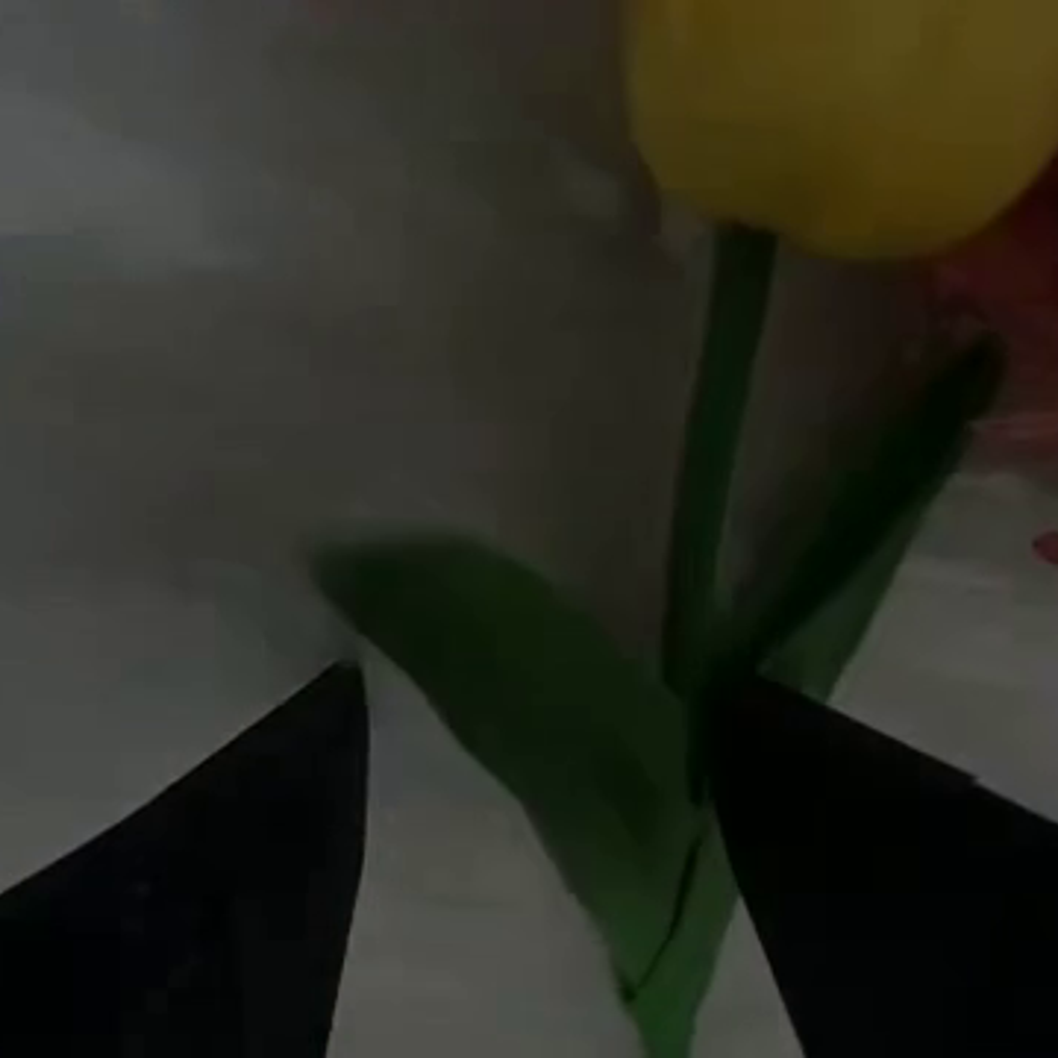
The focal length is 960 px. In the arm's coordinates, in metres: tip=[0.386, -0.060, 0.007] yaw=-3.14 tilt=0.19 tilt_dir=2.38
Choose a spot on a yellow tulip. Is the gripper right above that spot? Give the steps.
Yellow tulip: pixel (877, 119)
Where the gripper would land: (533, 673)
Offset right in the image: about 0.018 m
Offset up in the image: about 0.063 m
Image right, in the arm's axes = (cos(yaw), sin(yaw)) = (cos(-3.14), sin(-3.14)) = (-1.000, -0.002)
Image up, in the arm's axes = (-sin(yaw), cos(yaw)) = (0.002, -1.000)
Move = offset right * image right + offset up * image up = 0.018 * (-1.000, -0.002) + 0.063 * (0.002, -1.000) = (-0.018, -0.063) m
Target = tip + move = (0.386, -0.060) + (-0.018, -0.063) = (0.368, -0.123) m
Length of the move = sqrt((-0.018)^2 + (-0.063)^2) = 0.066 m
Lined up (within 0.02 m)? 0.066 >= 0.02, so no
